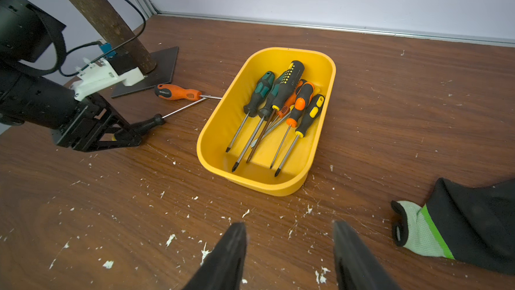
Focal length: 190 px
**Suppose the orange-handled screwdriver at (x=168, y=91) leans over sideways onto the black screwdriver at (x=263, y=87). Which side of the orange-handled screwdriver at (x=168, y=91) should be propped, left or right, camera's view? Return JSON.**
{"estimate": "right"}

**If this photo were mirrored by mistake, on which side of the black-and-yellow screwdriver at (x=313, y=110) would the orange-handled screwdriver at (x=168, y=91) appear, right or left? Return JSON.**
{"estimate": "right"}

